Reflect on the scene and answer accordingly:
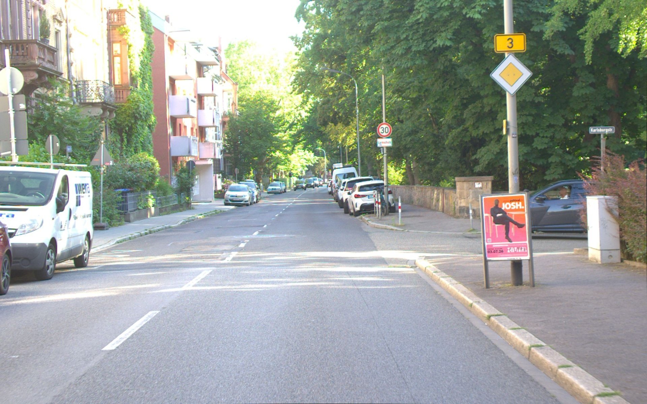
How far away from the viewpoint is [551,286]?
51.3 feet

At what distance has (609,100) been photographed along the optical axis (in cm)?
4107

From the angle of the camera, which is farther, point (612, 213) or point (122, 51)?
point (122, 51)

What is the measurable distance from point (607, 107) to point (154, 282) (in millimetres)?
27216

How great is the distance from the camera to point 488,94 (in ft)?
143

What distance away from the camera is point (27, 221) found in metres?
19.3

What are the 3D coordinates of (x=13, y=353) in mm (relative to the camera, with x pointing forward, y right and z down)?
(10600, -2829, 1421)

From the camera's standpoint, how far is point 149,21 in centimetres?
6543

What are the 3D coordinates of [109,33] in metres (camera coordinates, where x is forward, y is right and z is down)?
(54.90, -10.09, -7.77)

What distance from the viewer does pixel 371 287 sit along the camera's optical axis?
56.0 ft

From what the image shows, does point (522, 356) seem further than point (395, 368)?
Yes

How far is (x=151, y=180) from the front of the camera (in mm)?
51111

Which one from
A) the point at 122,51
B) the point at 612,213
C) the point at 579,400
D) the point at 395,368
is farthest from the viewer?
the point at 122,51

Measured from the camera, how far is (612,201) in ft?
59.2

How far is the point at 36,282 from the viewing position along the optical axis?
63.2ft

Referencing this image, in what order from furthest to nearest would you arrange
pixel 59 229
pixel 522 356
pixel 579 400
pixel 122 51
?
pixel 122 51 → pixel 59 229 → pixel 522 356 → pixel 579 400

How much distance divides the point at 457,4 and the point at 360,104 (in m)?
41.9

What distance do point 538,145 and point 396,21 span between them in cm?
690

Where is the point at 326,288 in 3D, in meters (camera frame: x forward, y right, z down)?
(16.62, 0.07, 1.29)

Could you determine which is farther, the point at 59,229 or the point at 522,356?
the point at 59,229

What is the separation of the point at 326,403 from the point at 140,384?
154 cm

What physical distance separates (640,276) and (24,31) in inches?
1102

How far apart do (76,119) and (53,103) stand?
1437 mm
